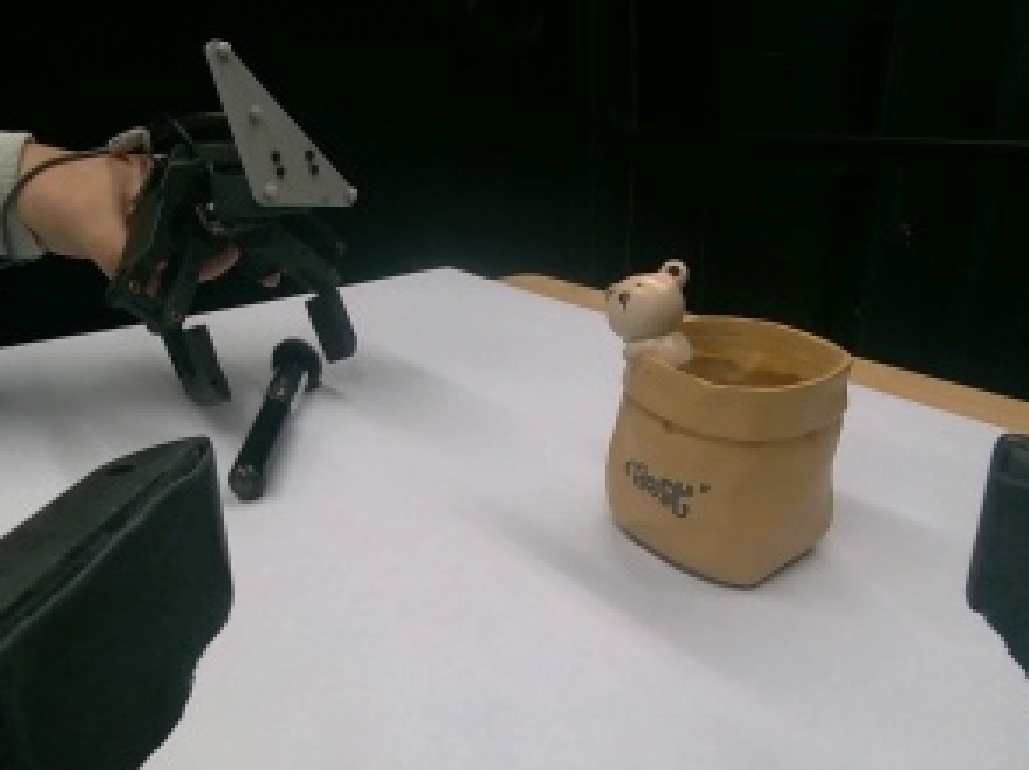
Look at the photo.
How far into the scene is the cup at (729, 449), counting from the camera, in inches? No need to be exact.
10
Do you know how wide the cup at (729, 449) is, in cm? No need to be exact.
8
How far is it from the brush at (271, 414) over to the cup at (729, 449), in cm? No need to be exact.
24
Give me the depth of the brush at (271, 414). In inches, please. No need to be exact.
15
